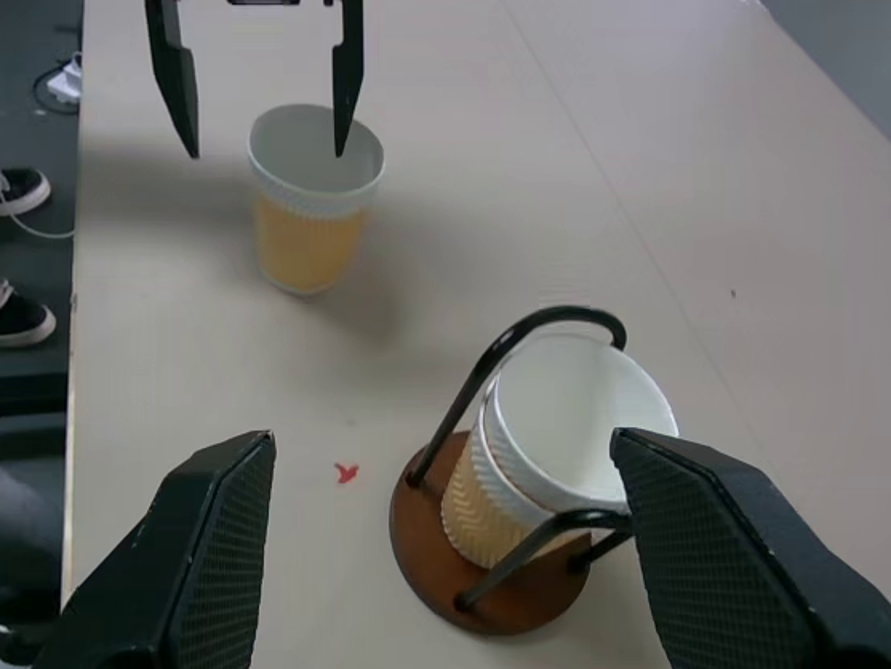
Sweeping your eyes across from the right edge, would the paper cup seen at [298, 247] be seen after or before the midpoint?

after

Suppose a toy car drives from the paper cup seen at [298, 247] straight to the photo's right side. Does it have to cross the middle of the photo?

yes

